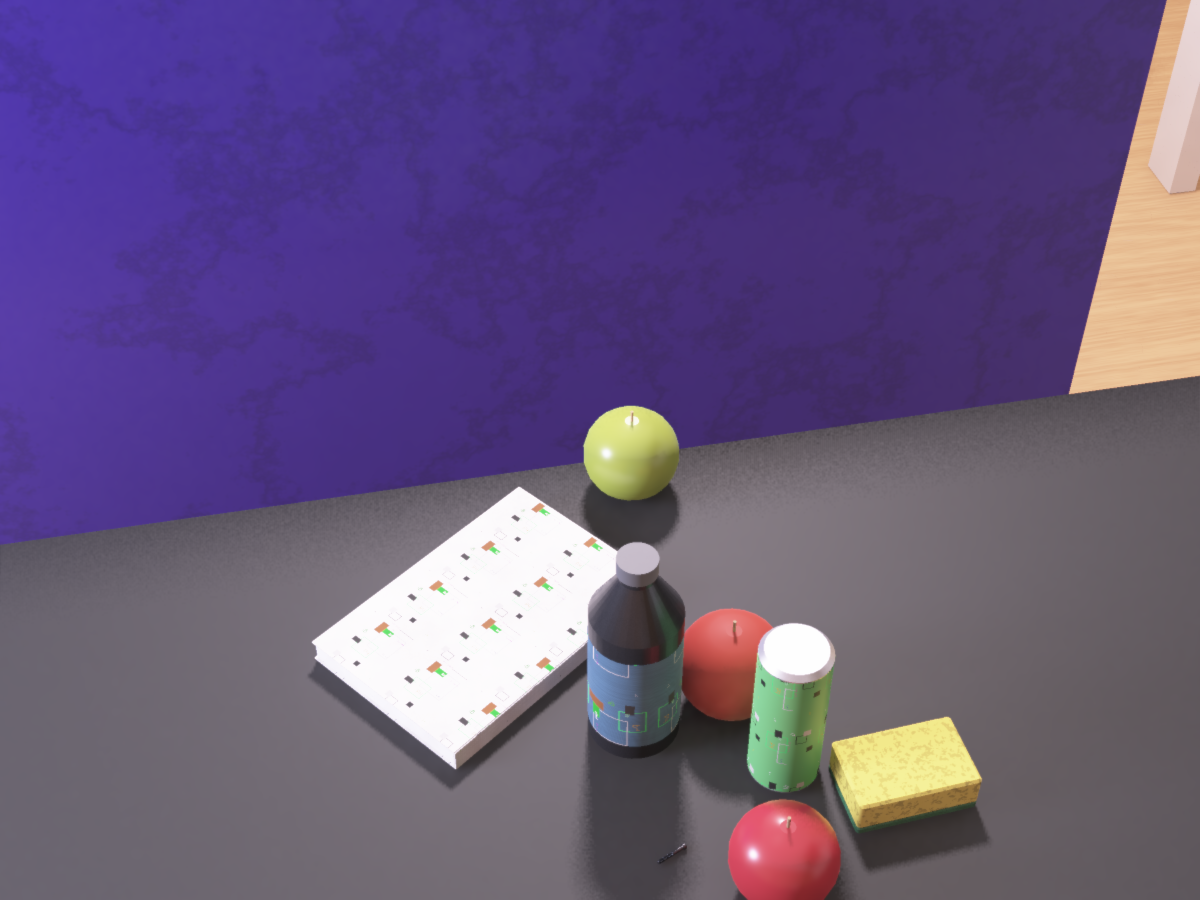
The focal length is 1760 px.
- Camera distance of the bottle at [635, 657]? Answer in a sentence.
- It's roughly 1.22 metres from the lens.
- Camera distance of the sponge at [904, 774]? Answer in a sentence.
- It's roughly 1.25 metres from the lens.
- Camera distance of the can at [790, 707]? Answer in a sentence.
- It's roughly 1.21 metres from the lens.
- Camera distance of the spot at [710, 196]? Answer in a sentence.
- It's roughly 1.72 metres from the lens.
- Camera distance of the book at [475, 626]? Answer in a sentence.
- It's roughly 1.37 metres from the lens.
